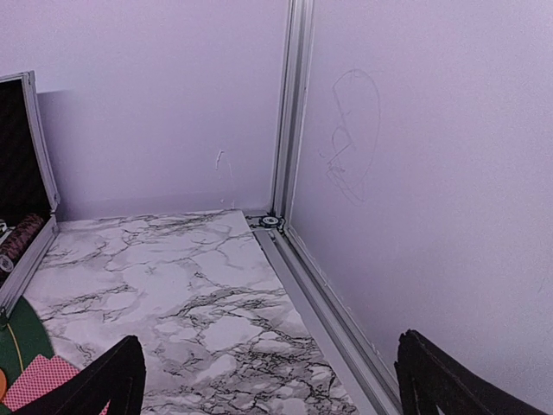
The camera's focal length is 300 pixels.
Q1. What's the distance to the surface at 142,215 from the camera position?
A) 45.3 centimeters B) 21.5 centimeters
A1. A) 45.3 centimeters

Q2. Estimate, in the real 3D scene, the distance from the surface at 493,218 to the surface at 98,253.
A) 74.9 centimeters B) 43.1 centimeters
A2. B) 43.1 centimeters

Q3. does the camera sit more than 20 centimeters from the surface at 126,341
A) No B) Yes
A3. A) No

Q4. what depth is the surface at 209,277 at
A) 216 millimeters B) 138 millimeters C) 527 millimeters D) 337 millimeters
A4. D) 337 millimeters

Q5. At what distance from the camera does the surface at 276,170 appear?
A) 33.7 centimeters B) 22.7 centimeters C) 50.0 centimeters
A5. C) 50.0 centimeters

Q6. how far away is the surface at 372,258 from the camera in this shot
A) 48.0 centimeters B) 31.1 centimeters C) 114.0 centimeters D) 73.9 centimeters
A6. B) 31.1 centimeters

